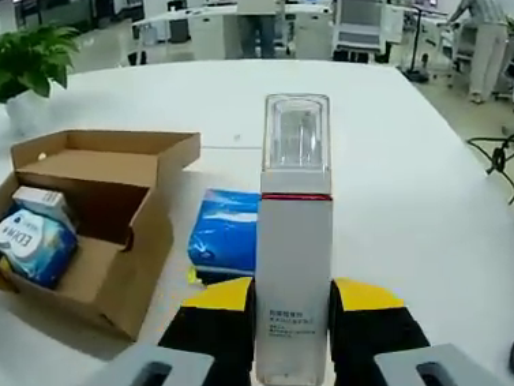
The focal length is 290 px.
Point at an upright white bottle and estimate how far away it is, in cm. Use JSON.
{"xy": [292, 229], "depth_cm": 10.2}
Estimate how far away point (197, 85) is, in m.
0.817
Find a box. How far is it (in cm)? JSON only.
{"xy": [120, 277], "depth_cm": 21.2}
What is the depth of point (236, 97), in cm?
72.8
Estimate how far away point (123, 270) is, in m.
0.218
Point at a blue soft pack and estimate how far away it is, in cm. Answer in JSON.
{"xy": [228, 229], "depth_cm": 28.4}
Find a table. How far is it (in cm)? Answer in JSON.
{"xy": [426, 187], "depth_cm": 43.0}
